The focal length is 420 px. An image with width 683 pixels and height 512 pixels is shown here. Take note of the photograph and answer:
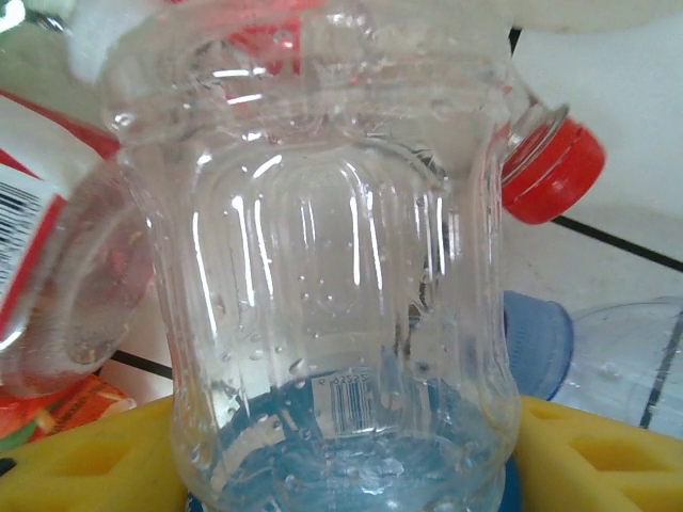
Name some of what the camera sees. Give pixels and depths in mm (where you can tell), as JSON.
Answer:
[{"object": "blue label", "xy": [288, 432]}, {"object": "red cap", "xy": [555, 165], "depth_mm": 112}, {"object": "blue cap", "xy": [539, 341], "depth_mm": 110}]

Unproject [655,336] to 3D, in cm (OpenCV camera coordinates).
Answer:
(12.1, 2.9, 16.1)

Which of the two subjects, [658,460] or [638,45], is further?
[638,45]

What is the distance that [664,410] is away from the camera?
16.2 centimetres

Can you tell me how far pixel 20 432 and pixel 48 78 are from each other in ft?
0.371

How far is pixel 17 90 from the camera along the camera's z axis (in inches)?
5.54

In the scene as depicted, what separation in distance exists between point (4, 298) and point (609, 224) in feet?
0.610

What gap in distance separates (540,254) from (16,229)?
15.7 cm

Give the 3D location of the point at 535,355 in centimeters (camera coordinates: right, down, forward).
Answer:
(5.1, 2.5, 10.9)

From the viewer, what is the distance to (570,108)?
157 mm

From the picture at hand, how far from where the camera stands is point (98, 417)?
115 millimetres

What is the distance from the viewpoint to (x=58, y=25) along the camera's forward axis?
14.0 cm

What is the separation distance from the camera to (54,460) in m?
0.065

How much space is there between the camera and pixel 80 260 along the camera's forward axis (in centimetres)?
9.3

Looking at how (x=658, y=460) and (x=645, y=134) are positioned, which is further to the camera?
(x=645, y=134)

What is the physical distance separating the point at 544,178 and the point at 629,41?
0.087m

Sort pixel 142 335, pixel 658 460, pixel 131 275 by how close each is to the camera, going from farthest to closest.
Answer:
1. pixel 142 335
2. pixel 131 275
3. pixel 658 460

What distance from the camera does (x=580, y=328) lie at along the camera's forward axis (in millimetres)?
159
